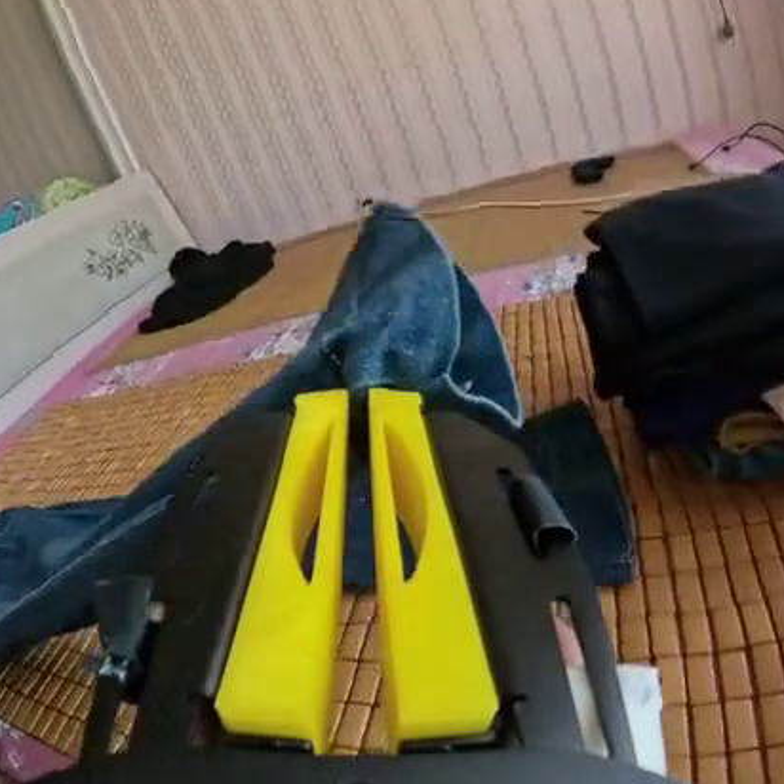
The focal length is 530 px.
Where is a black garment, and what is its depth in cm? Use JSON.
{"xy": [202, 280], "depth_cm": 178.7}
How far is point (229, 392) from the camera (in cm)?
103.8
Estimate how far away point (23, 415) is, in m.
1.439
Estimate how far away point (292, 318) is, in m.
1.281
